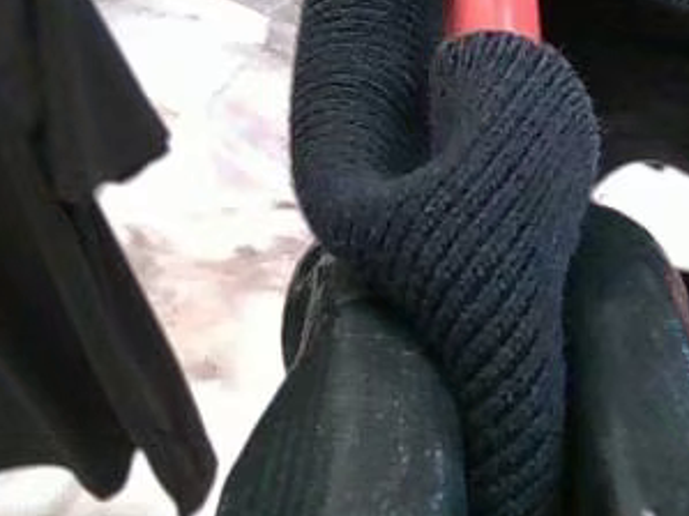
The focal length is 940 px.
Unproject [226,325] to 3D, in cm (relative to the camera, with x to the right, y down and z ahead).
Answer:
(-13.8, 8.0, 112.1)

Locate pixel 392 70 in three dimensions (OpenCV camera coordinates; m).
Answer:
(0.005, -0.018, 0.089)

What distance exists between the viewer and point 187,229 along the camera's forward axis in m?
1.234

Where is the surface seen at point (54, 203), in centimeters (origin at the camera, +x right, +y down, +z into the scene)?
(-16.6, -3.1, 55.0)

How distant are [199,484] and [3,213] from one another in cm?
29.2

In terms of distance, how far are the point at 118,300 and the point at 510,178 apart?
22.50 inches

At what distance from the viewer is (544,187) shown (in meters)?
0.070

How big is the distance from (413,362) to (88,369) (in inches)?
25.61

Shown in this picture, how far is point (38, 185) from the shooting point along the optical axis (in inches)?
21.21

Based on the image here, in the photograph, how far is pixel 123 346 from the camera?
0.635 m

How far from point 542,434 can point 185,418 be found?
66.0 cm

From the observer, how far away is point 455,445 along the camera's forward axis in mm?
62

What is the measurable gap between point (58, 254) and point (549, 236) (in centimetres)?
54.1

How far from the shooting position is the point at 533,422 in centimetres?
6.4

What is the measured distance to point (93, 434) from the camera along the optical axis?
2.456 feet

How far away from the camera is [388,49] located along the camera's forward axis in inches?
3.54

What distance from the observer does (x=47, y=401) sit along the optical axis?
0.698 metres

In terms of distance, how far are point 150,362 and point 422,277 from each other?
0.612 metres
